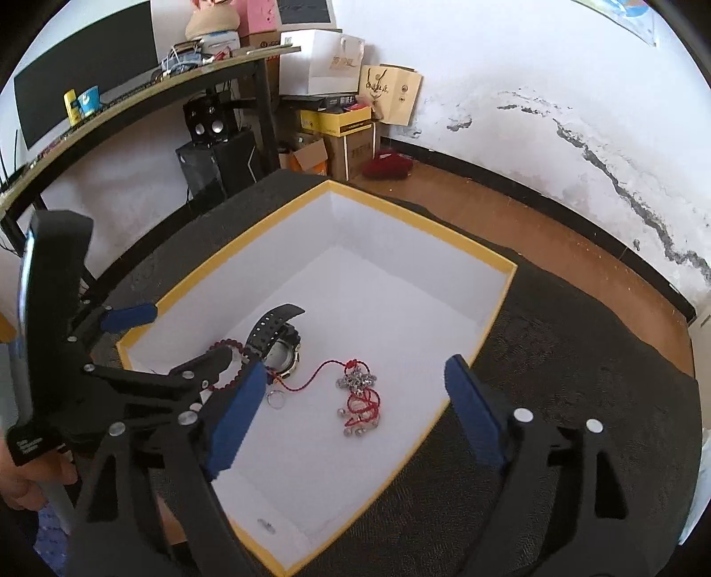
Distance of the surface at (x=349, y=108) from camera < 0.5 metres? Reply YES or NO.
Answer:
NO
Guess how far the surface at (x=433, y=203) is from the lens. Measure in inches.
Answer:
That's 49.1 inches.
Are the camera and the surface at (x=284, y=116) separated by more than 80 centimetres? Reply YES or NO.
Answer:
YES
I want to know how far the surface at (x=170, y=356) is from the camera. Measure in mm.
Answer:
It's roughly 240 millimetres from the lens.
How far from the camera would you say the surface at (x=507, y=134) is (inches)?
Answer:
About 42.3 inches.
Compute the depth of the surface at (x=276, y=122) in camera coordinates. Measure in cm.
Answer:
116.5 centimetres, roughly.
